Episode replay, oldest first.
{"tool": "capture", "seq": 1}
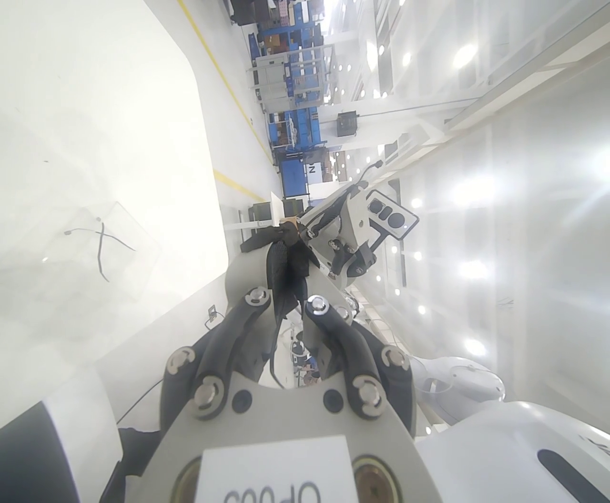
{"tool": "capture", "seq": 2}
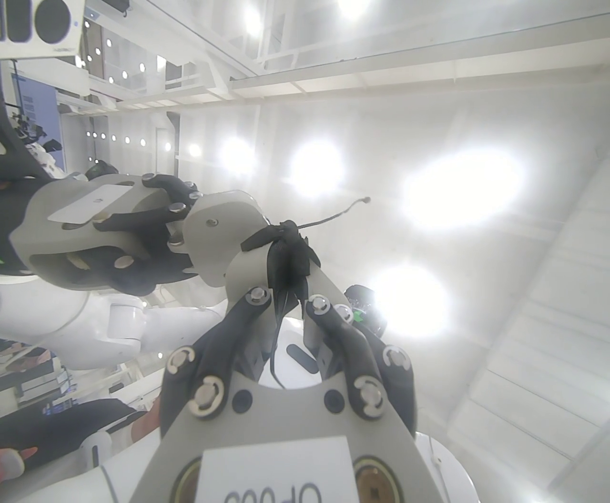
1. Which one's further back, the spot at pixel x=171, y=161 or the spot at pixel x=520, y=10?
The spot at pixel x=171, y=161.
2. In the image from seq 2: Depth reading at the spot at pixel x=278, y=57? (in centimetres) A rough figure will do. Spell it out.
Four hundred twenty centimetres.
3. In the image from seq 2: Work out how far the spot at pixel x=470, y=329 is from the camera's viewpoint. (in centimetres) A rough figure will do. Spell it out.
Four hundred ten centimetres.
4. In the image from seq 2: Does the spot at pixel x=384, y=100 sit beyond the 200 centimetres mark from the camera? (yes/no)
Yes.
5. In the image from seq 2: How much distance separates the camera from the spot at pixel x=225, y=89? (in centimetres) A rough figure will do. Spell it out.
Four hundred seventy centimetres.
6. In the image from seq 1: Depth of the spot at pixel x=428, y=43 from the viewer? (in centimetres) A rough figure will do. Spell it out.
Four hundred twenty-five centimetres.
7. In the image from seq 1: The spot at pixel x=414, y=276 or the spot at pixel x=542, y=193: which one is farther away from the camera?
The spot at pixel x=414, y=276.
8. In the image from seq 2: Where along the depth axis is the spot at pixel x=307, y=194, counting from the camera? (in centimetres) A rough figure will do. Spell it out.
Four hundred fifty centimetres.
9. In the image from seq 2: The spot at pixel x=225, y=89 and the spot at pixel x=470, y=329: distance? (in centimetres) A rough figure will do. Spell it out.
Seven hundred nine centimetres.
